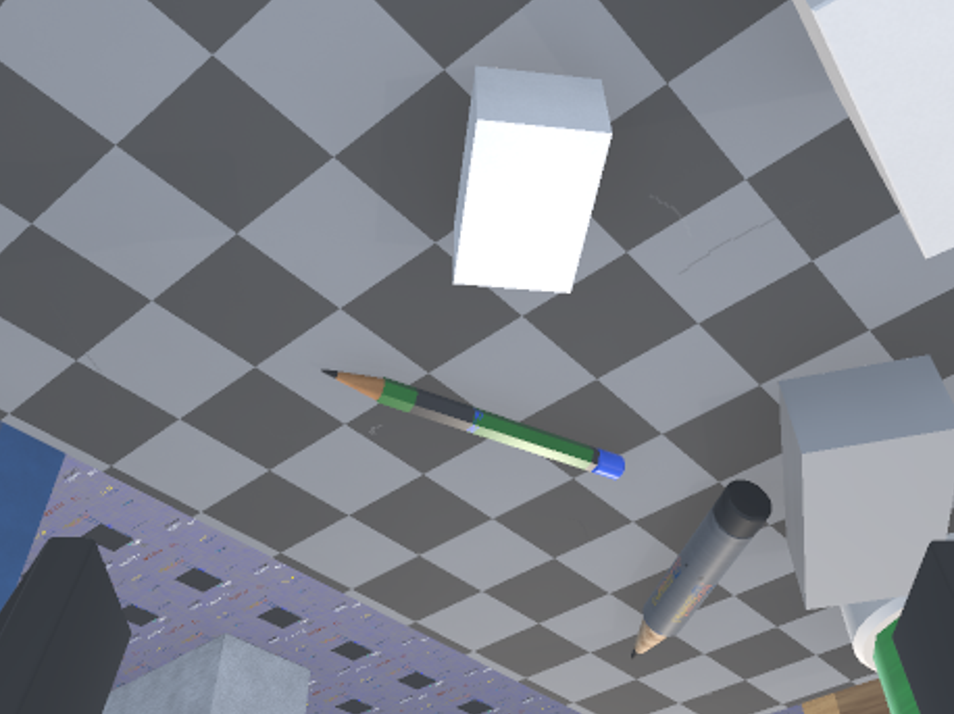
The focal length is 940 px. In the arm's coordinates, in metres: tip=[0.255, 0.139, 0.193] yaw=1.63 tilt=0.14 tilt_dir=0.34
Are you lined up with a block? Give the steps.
Block: at (528, 177)
Spot straight below the gripper: (492, 158)
Error right in the image ≈ 0.008 m
Error up in the image ≈ -0.004 m
Image right, in the arm's axes = (cos(yaw), sin(yaw)) = (cos(1.63), sin(1.63)) = (-0.059, 0.998)
Image up, in the arm's axes = (-sin(yaw), cos(yaw)) = (-0.998, -0.059)
Move = error right × image right + error up × image up = 0.008 × (-0.059, 0.998) + (-0.004) × (-0.998, -0.059) = (0.004, 0.008) m
Target = tip + move = (0.255, 0.139) + (0.004, 0.008) = (0.259, 0.147) m
Distance to move = √(0.004² + 0.008²) = 0.009 m
Lined up (within 0.02 m)? 0.009 < 0.02, so yes
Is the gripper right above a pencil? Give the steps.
Pencil: at (484, 423)
Spot straight below the gripper: (492, 158)
Error right in the image ≈ -0.002 m
Error up in the image ≈ -0.109 m
Image right, in the arm's axes = (cos(yaw), sin(yaw)) = (cos(1.63), sin(1.63)) = (-0.059, 0.998)
Image up, in the arm's axes = (-sin(yaw), cos(yaw)) = (-0.998, -0.059)
Move = error right × image right + error up × image up = -0.002 × (-0.059, 0.998) + (-0.109) × (-0.998, -0.059) = (0.109, 0.004) m
Target = tip + move = (0.255, 0.139) + (0.109, 0.004) = (0.364, 0.143) m
Distance to move = √(0.109² + 0.004²) = 0.109 m
Lined up (within 0.02 m)? 0.109 ≥ 0.02, so no
